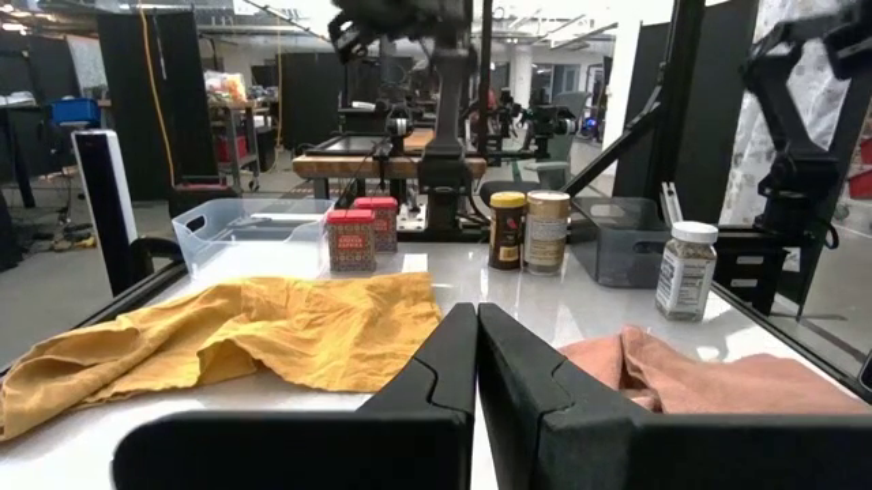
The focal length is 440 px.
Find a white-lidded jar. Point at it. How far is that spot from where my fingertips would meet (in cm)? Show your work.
Where the fingertips would meet: pixel (479, 326), depth ~ 11.0 cm
White-lidded jar: pixel (688, 263), depth ~ 48.0 cm
Ahead = object depth - fingertip depth = 48.0 - 11.0 = 37.0 cm
Right of the fingertips ~ 26.3 cm
Down from the fingertips ~ -0.3 cm
Distance = sqrt(ahead**2 + right**2 + down**2) = sqrt(37.0**2 + 26.3**2 + (-0.3)**2) = 45.4 cm
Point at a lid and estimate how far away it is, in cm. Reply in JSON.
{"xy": [695, 232], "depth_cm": 46.9}
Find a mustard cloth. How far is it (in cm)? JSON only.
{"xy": [334, 332], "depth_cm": 45.5}
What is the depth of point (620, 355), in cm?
38.5
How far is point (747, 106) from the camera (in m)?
2.709
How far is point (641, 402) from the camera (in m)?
0.322
